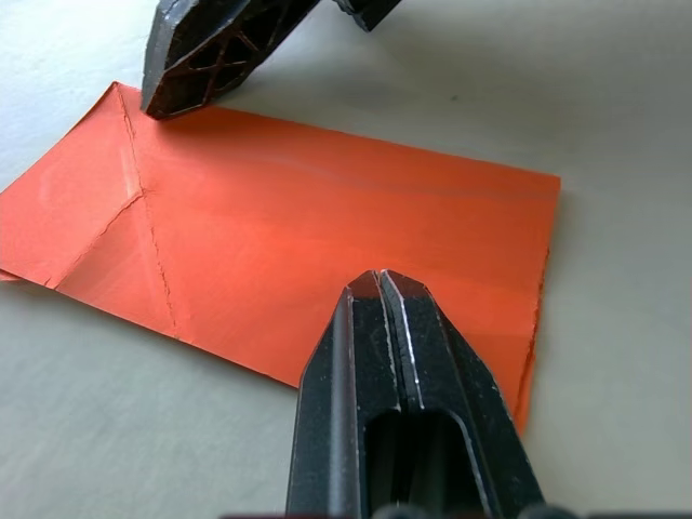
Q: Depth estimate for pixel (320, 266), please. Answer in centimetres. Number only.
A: 10.4
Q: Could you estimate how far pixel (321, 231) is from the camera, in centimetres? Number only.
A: 10.9
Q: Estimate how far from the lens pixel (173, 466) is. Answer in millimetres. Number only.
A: 84
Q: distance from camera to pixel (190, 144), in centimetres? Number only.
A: 12.7
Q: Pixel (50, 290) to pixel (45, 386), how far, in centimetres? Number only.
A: 2.5
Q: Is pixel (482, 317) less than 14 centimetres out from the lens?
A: Yes
